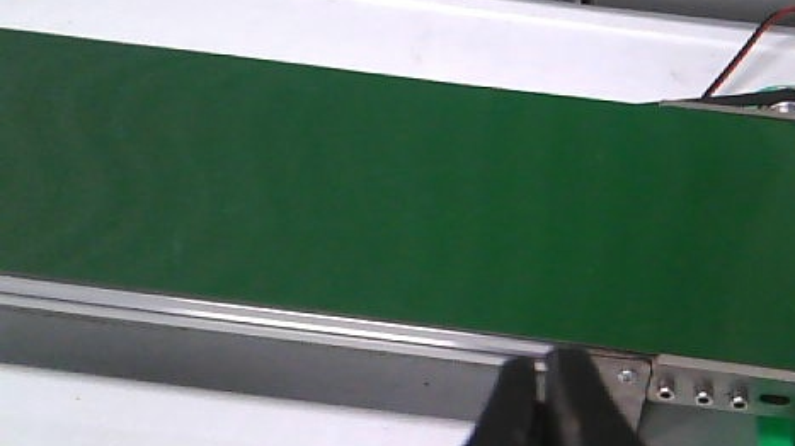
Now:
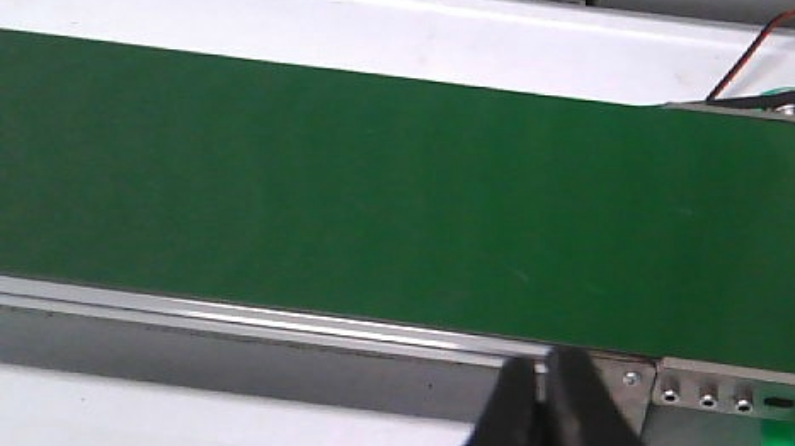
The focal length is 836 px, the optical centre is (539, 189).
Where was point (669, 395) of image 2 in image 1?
[665, 392]
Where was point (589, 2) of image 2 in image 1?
[585, 0]
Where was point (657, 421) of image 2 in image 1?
[654, 419]
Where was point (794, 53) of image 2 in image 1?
[789, 51]
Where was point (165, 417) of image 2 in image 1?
[161, 417]
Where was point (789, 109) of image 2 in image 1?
[783, 107]
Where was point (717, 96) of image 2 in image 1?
[713, 93]
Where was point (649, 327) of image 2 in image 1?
[644, 325]
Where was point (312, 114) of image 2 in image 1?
[307, 113]
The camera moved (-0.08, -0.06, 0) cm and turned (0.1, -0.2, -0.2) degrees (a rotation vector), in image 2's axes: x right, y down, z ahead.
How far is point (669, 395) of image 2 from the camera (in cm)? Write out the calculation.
Match in image 1: (665, 392)
Lens distortion: small
Corrected for the turn = (665, 392) rotated by (-0.1, 0.2, 0.2) degrees = (667, 394)
Shift in x = 667 - 669 = -2 px, too small to triangulate
Depth by eye ≈ 32.7 cm
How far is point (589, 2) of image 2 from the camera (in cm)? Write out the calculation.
Match in image 1: (585, 0)
Lens distortion: small
Corrected for the turn = (585, 0) rotated by (-0.1, 0.2, 0.2) degrees = (589, 2)
Shift in x = 589 - 589 = 0 px, too small to triangulate
Depth by eye ≈ 60.8 cm
